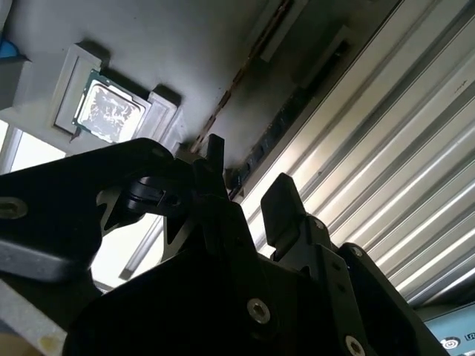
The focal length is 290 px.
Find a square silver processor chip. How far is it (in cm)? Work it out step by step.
Pixel: (113, 113)
Edge pixels: (83, 97), (138, 128)
Span in the image = sqrt((138 - 83)**2 + (128 - 97)**2) = 63 px
Real span ~ 3.5 cm
Depth = focal length * real span / span in the image = 290 * 3.5 / 63 = 16.1 cm
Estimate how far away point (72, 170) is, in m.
0.081
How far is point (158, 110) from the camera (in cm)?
17.5
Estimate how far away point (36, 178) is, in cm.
7.3
